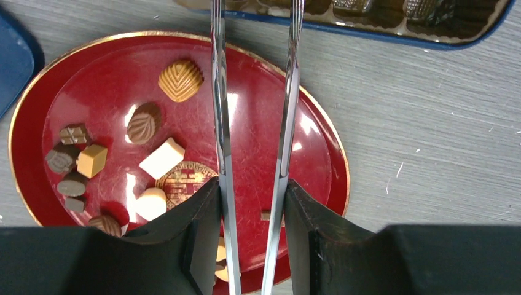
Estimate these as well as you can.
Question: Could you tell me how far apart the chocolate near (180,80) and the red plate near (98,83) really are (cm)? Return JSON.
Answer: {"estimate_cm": 7.4}

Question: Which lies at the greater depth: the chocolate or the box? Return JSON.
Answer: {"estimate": "chocolate"}

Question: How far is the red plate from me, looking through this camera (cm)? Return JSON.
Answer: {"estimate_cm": 21.2}

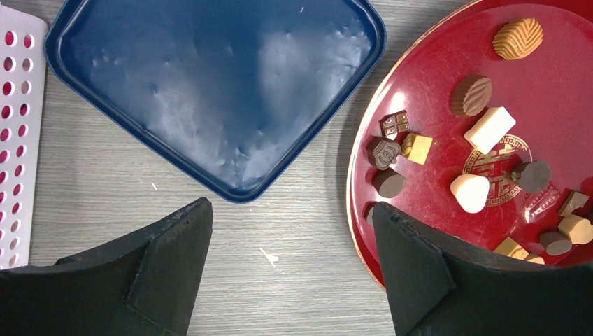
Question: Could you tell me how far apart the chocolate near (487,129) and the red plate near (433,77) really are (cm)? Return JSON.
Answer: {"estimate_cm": 6.3}

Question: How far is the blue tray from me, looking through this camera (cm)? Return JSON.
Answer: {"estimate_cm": 23.3}

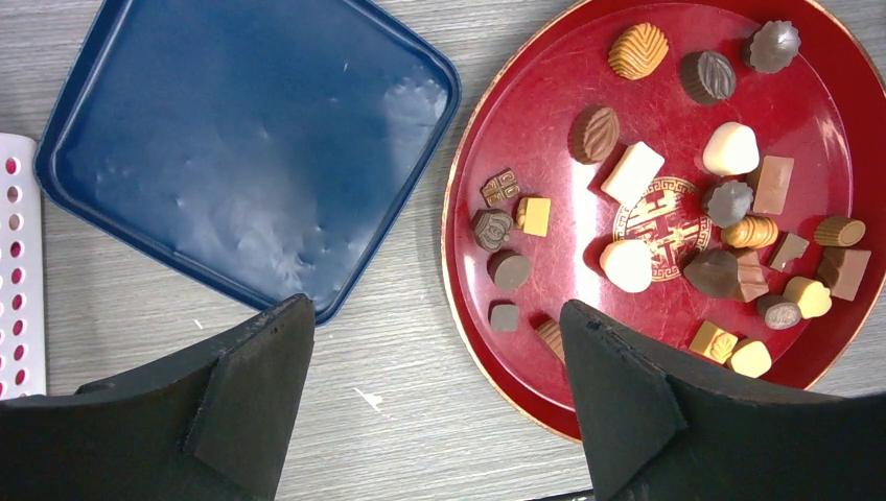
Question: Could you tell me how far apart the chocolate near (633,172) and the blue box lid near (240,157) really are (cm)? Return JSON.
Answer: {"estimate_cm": 23.6}

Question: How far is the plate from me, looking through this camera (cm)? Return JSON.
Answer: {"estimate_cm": 27.1}

